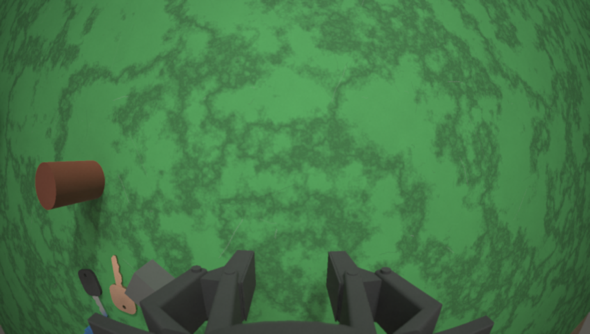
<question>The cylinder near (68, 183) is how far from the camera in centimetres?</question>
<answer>From the viewpoint of this photo, the cylinder near (68, 183) is 9.7 cm away.</answer>
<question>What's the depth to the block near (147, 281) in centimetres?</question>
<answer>In this image, the depth of the block near (147, 281) is roughly 11.5 cm.</answer>
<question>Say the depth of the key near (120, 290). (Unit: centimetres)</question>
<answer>The distance between the camera and the key near (120, 290) comes out to 13.4 cm.</answer>
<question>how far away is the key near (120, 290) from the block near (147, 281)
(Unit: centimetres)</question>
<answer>The key near (120, 290) lies at a distance from the block near (147, 281) of about 5.7 cm.</answer>
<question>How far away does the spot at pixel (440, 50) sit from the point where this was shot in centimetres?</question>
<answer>The spot at pixel (440, 50) appears at a camera distance of 13.2 cm.</answer>
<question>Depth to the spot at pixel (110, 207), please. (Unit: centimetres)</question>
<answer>From where the picture was taken, the spot at pixel (110, 207) is about 13.4 cm away.</answer>
